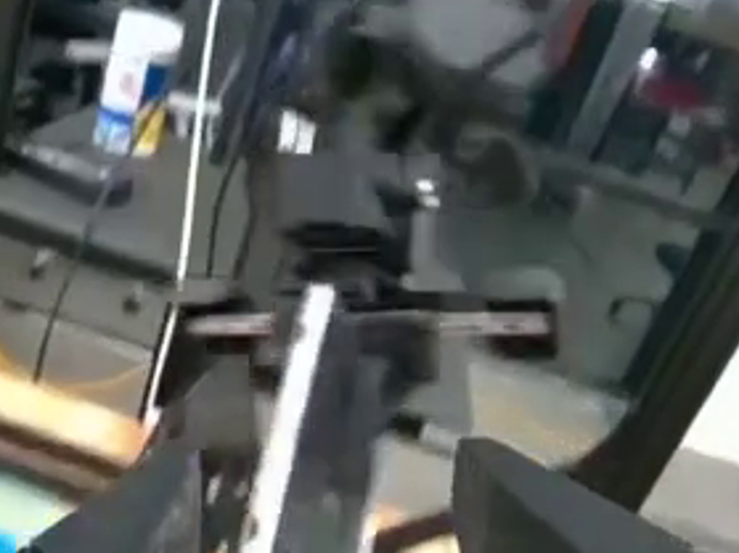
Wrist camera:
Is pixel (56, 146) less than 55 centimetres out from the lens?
No.
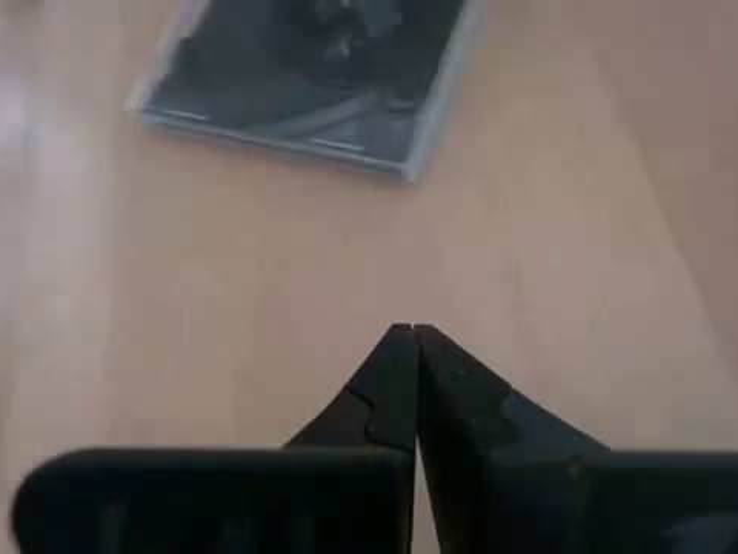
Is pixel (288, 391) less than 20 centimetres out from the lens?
Yes.
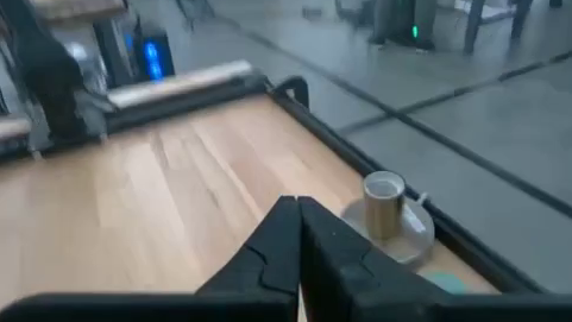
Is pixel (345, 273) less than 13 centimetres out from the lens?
Yes.
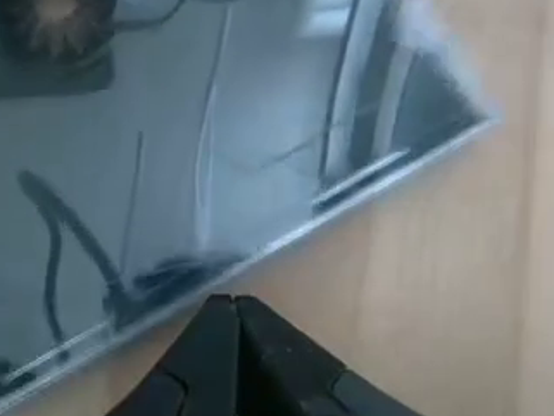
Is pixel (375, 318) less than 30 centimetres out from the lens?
Yes.
